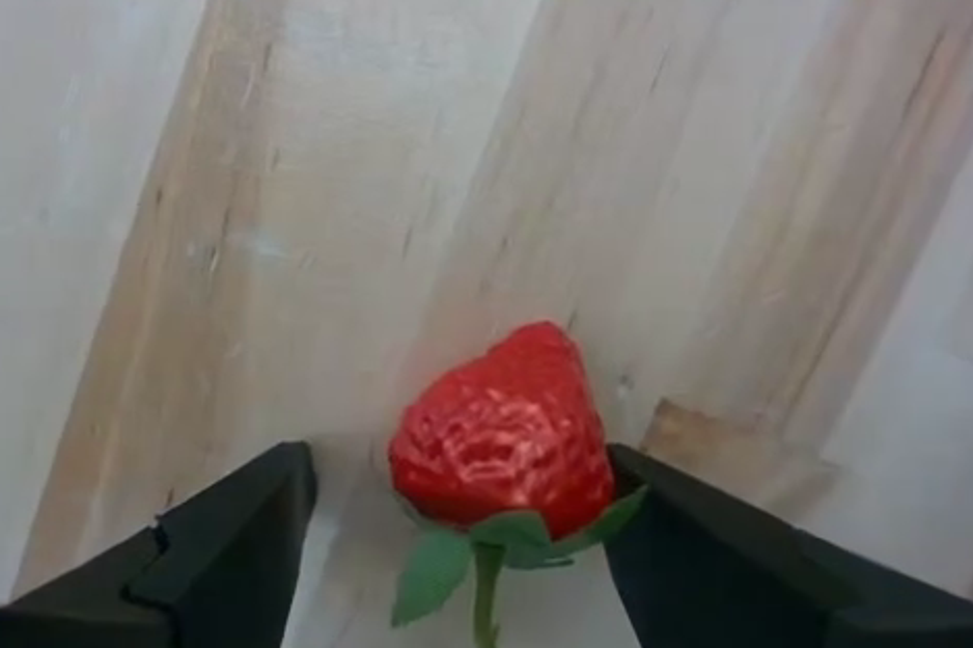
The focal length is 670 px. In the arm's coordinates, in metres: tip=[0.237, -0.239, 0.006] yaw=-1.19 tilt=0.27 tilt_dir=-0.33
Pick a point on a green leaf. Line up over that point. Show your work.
Green leaf: pixel (600, 530)
Spot straight below the gripper: (451, 472)
Gap right in the image ≈ 0.015 m
Gap up in the image ≈ -0.003 m
Image right, in the arm's axes = (cos(yaw), sin(yaw)) = (cos(-1.19), sin(-1.19)) = (0.372, -0.928)
Image up, in the arm's axes = (-sin(yaw), cos(yaw)) = (0.928, 0.372)
Move = gap right · image right + gap up · image up = 0.015 · (0.372, -0.928) + (-0.003) · (0.928, 0.372) = (0.003, -0.015) m
Goal = tip + move = (0.237, -0.239) + (0.003, -0.015) = (0.240, -0.254) m
Length of the move = √(0.003² + (-0.015)²) = 0.015 m
Already lined up (within 0.02 m)? 0.015 < 0.02, so yes
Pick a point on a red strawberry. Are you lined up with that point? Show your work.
Red strawberry: pixel (507, 435)
Spot straight below the gripper: (451, 472)
Gap right in the image ≈ 0.002 m
Gap up in the image ≈ 0.011 m
Image right, in the arm's axes = (cos(yaw), sin(yaw)) = (cos(-1.19), sin(-1.19)) = (0.372, -0.928)
Image up, in the arm's axes = (-sin(yaw), cos(yaw)) = (0.928, 0.372)
Move = gap right · image right + gap up · image up = 0.002 · (0.372, -0.928) + 0.011 · (0.928, 0.372) = (0.011, 0.002) m
Goal = tip + move = (0.237, -0.239) + (0.011, 0.002) = (0.248, -0.237) m
Length of the move = √(0.011² + 0.002²) = 0.011 m
Lined up (within 0.02 m)? 0.011 < 0.02, so yes
